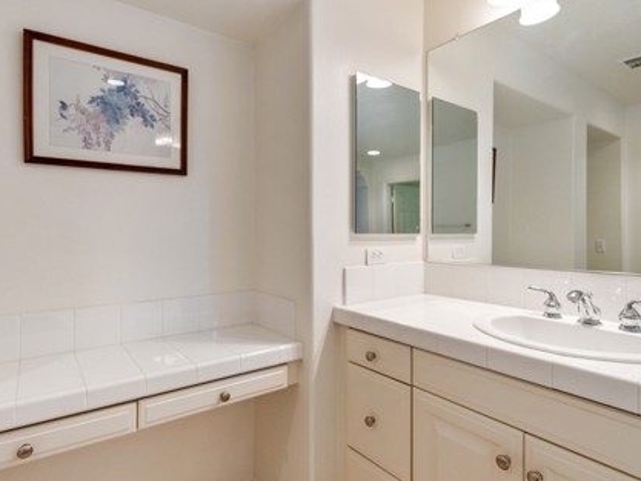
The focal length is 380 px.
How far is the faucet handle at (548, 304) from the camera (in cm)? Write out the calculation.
Edges: (528, 286), (561, 317)
Actual span ~ 15.3 cm
Apparent span = sqrt((561 - 528)**2 + (317 - 286)**2) = 45 px
Depth = focal length * actual span / apparent span = 380 * 15.3 / 45 = 129.2 cm
